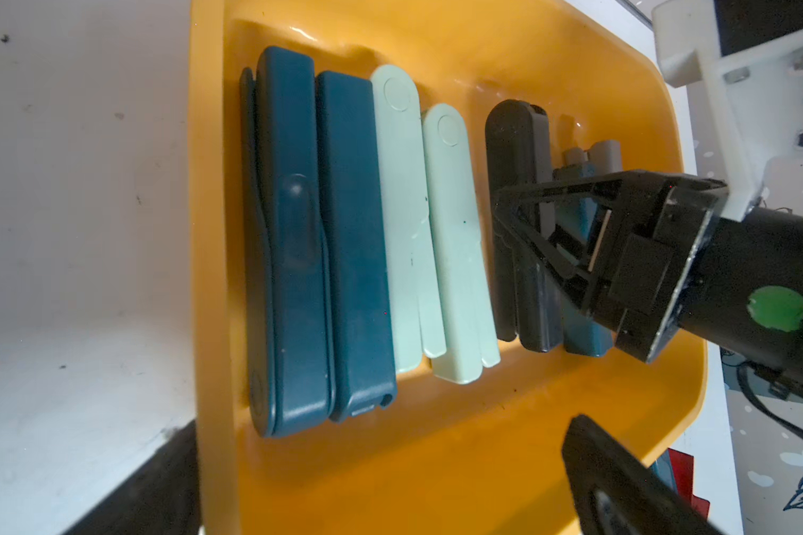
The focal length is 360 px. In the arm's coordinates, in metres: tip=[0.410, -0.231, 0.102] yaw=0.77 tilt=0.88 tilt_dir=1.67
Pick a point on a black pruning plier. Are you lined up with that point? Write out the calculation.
Black pruning plier: at (516, 160)
Spot straight below the gripper: (310, 392)
Offset right in the picture ~ 0.129 m
Offset up in the picture ~ 0.112 m
Picture right, in the arm's axes = (cos(yaw), sin(yaw)) = (cos(0.77), sin(0.77)) = (0.718, 0.696)
Picture up, in the arm's axes = (-sin(yaw), cos(yaw)) = (-0.696, 0.718)
Move = offset right * picture right + offset up * picture up = 0.129 * (0.718, 0.696) + 0.112 * (-0.696, 0.718) = (0.015, 0.170) m
Goal = tip + move = (0.410, -0.231) + (0.015, 0.170) = (0.425, -0.061) m
Distance to move = sqrt(0.015**2 + 0.170**2) = 0.171 m
Lined up (within 0.02 m)? 0.171 >= 0.02, so no
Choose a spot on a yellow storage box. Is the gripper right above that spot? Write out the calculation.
Yellow storage box: at (433, 0)
Spot straight below the gripper: (310, 392)
Offset right in the picture ~ 0.049 m
Offset up in the picture ~ 0.168 m
Picture right, in the arm's axes = (cos(yaw), sin(yaw)) = (cos(0.77), sin(0.77)) = (0.718, 0.696)
Picture up, in the arm's axes = (-sin(yaw), cos(yaw)) = (-0.696, 0.718)
Move = offset right * picture right + offset up * picture up = 0.049 * (0.718, 0.696) + 0.168 * (-0.696, 0.718) = (-0.082, 0.155) m
Goal = tip + move = (0.410, -0.231) + (-0.082, 0.155) = (0.328, -0.076) m
Distance to move = sqrt((-0.082)**2 + 0.155**2) = 0.175 m
Lined up (within 0.02 m)? 0.175 >= 0.02, so no
